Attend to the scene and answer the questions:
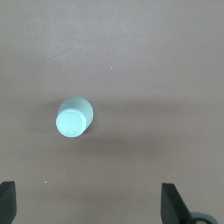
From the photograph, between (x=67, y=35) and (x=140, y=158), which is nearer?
(x=67, y=35)

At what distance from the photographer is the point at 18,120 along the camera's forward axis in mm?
540

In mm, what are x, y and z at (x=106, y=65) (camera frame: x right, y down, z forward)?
(-12, -98, 519)

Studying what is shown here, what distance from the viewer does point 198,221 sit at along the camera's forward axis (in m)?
0.108

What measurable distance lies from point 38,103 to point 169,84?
288 mm

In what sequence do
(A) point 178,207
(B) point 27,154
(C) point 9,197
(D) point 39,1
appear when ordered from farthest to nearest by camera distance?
(B) point 27,154 > (D) point 39,1 > (C) point 9,197 > (A) point 178,207

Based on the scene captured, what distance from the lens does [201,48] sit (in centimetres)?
51.7

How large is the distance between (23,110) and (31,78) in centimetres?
7.4

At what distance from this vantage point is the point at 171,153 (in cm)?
56.5

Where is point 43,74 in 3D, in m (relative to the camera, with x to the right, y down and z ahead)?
(-0.146, -0.079, 0.520)

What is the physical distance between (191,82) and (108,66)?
0.183 m

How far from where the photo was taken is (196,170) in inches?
22.65

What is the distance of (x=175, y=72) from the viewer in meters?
0.526

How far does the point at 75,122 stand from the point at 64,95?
0.324 feet

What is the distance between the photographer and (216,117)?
1.803 feet

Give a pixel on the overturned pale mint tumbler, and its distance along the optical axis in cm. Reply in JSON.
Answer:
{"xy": [74, 117], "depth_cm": 45.2}

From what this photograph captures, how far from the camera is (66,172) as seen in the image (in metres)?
0.568

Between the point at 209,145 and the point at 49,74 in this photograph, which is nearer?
the point at 49,74
